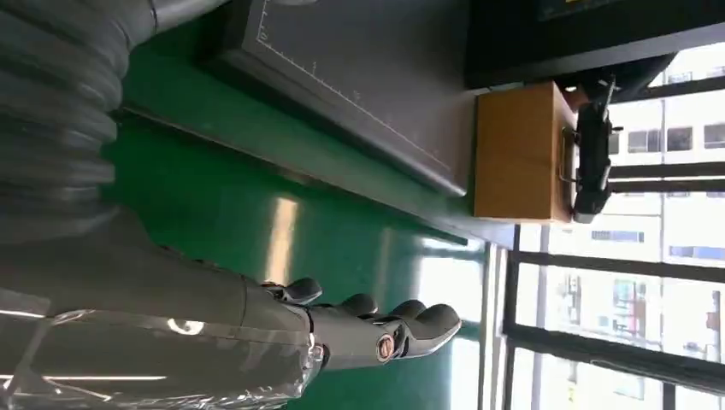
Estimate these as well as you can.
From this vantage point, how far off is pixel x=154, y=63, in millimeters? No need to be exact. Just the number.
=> 217
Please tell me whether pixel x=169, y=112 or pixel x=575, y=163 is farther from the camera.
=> pixel x=575, y=163
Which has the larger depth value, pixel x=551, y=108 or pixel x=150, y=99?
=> pixel x=551, y=108
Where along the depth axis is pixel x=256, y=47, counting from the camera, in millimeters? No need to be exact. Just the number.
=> 230
